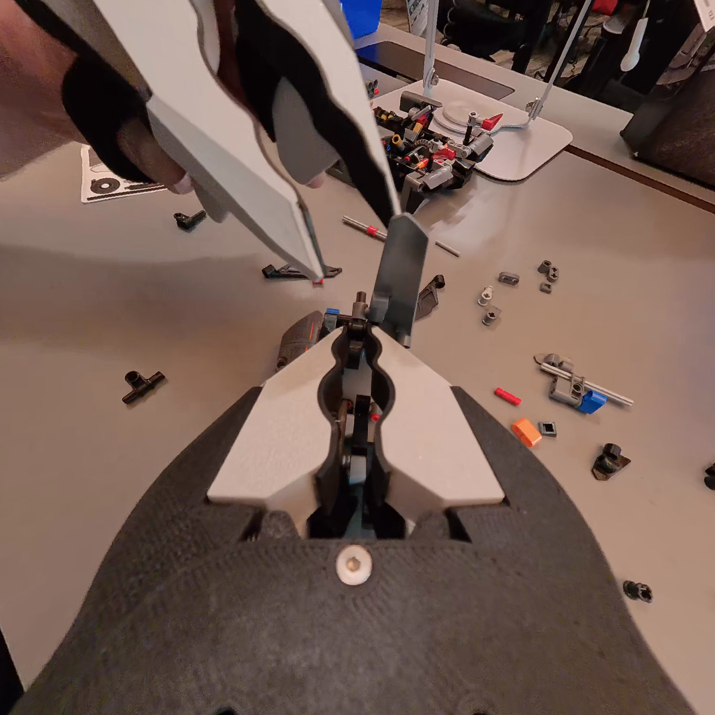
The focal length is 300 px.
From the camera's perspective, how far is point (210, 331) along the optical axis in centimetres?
20.4

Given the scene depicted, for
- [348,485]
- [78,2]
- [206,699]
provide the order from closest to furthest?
[206,699]
[78,2]
[348,485]

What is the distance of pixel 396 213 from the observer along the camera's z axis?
120mm

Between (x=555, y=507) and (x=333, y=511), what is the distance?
0.109m

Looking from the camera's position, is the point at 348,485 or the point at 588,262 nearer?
the point at 348,485

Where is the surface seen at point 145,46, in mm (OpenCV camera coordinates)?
(-57, -83, 81)

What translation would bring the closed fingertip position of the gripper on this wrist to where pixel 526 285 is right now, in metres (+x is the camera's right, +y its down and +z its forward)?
(0.135, -0.043, 0.089)

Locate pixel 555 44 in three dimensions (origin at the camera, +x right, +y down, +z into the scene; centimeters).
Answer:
(158.8, -250.9, 240.7)

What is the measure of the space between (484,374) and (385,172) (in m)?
0.138

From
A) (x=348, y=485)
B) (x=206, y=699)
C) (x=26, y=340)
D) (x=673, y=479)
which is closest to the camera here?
(x=206, y=699)

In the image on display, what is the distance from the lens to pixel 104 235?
9.60 inches

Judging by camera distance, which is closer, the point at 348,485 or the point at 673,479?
the point at 348,485

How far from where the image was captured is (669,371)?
0.678ft

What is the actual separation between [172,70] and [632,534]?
0.267 m

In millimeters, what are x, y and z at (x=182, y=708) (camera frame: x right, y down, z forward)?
(-21, 43, 36)

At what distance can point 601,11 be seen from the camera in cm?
243.4

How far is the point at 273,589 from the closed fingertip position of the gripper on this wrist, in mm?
118

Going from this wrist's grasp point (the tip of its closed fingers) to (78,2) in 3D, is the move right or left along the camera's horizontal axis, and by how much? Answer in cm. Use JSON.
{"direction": "left", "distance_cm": 7.1}

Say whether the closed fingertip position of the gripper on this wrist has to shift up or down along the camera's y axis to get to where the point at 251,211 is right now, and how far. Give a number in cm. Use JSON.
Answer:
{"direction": "up", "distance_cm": 3.1}

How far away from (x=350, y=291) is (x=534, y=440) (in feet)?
0.512

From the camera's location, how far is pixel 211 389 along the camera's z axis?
183mm

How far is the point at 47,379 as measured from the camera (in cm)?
18.0

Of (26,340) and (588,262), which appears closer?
(26,340)

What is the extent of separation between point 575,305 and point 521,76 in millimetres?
472

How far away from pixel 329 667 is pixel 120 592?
3.7 centimetres

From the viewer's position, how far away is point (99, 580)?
51mm

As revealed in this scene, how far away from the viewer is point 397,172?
28.1cm
